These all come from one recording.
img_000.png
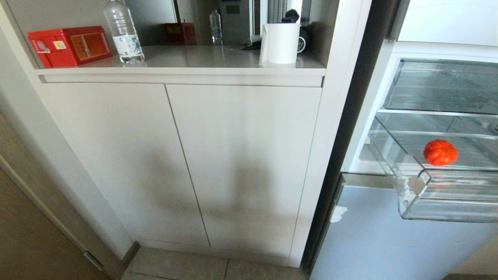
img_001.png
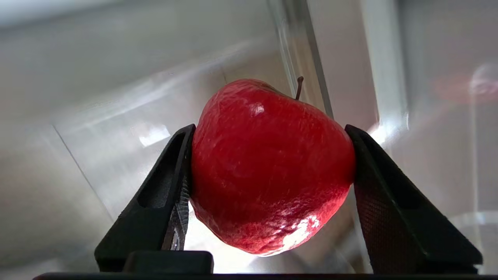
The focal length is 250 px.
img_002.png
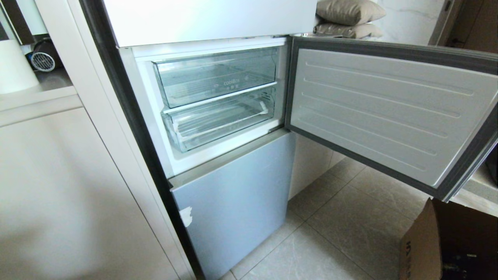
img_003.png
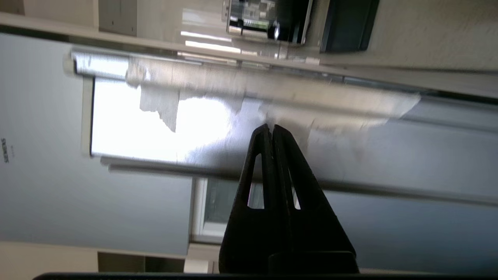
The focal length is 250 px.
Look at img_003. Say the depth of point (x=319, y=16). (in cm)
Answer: 83.9
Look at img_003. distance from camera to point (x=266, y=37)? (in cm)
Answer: 86.7
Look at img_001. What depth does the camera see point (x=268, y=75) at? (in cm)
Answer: 110.8
